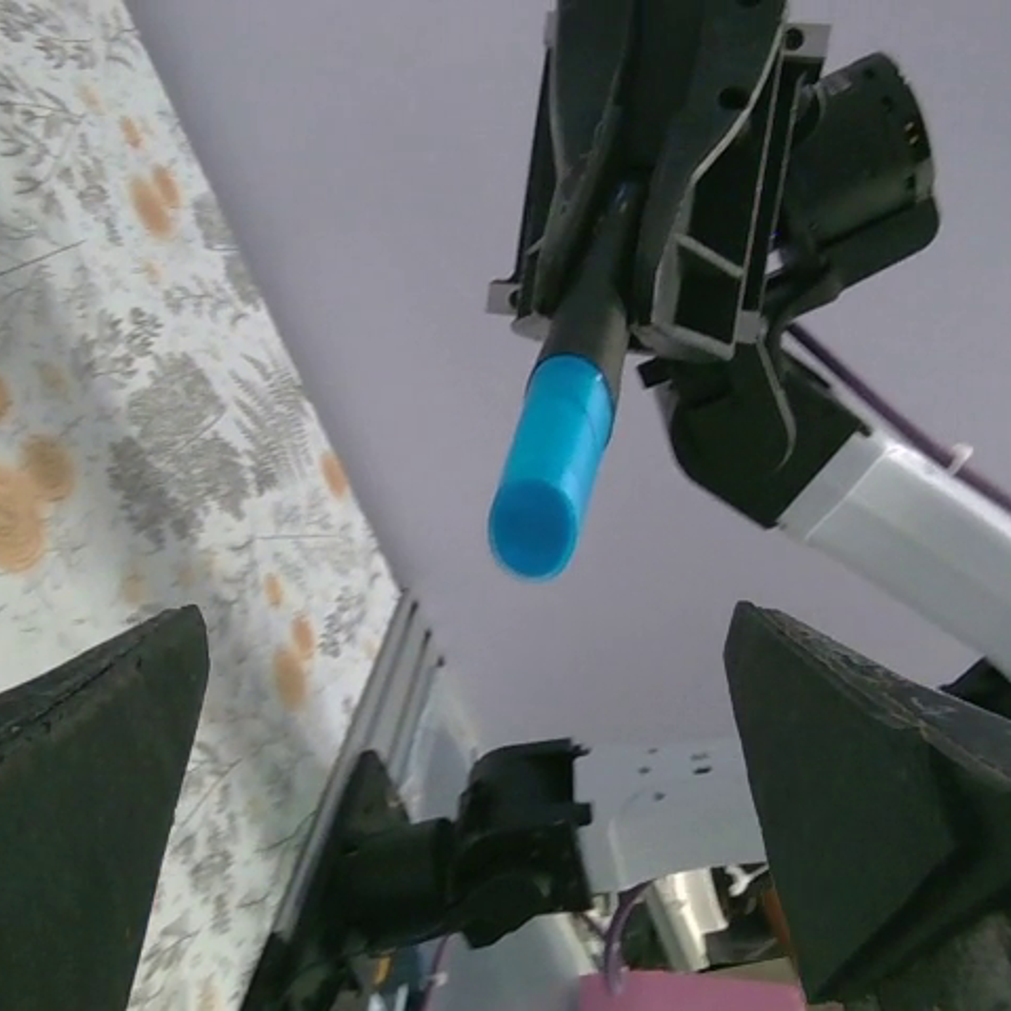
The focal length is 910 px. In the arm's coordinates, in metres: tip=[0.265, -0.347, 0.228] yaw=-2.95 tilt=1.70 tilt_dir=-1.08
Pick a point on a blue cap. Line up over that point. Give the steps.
Blue cap: pixel (561, 430)
Where the gripper would land: left of the image
Error right in the image ≈ -0.020 m, after correcting for the viewing angle (in raw pixels, the point is right of the landing spot)
Error up in the image ≈ 0.018 m
Image right, in the arm's axes = (cos(yaw), sin(yaw)) = (cos(-2.95), sin(-2.95)) = (-0.982, -0.190)
Image up, in the arm's axes = (-sin(yaw), cos(yaw)) = (0.190, -0.982)
Move = error right * image right + error up * image up = -0.020 * (-0.982, -0.190) + 0.018 * (0.190, -0.982) = (0.023, -0.014) m
Goal = tip + move = (0.265, -0.347) + (0.023, -0.014) = (0.288, -0.361) m
Distance to move = sqrt(0.023^2 + (-0.014)^2) = 0.027 m
Already lined up (within 0.02 m)? 0.027 >= 0.02, so no
